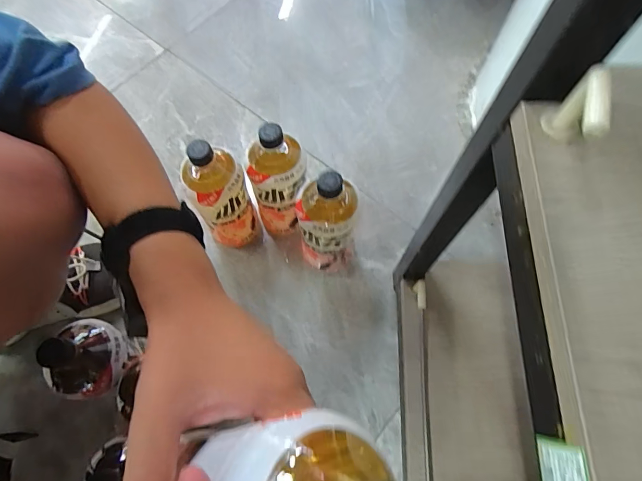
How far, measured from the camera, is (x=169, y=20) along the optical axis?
85.4cm

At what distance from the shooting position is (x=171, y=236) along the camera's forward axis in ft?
0.819

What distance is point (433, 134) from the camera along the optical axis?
0.727 meters

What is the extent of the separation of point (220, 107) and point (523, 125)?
64.4cm

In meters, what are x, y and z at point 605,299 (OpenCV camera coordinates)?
(0.132, 0.028, 0.188)

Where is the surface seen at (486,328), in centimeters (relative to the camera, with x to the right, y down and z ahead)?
(21.8, 11.6, 52.5)

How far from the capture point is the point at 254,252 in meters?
0.644

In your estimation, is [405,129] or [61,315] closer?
[61,315]

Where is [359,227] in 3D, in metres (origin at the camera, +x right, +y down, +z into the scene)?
(0.064, -0.022, 0.656)

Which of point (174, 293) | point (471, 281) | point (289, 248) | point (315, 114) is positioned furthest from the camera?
point (315, 114)

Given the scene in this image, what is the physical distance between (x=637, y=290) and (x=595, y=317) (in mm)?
25

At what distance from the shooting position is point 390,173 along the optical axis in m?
0.698

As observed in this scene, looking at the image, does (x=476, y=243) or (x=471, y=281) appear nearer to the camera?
(x=471, y=281)

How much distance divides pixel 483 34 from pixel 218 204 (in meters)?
0.637

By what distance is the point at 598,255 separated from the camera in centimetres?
19.7

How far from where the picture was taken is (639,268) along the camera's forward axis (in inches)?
7.63

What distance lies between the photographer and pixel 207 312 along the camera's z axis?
228 mm

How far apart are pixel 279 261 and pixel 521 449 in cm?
41.0

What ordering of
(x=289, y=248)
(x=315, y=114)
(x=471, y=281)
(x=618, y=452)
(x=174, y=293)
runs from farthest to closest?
(x=315, y=114)
(x=289, y=248)
(x=471, y=281)
(x=174, y=293)
(x=618, y=452)

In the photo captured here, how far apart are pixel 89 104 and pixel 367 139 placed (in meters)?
0.513

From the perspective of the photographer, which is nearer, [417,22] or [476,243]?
[476,243]

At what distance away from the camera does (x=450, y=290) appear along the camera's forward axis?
53.2 cm

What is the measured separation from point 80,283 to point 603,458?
60.1 cm
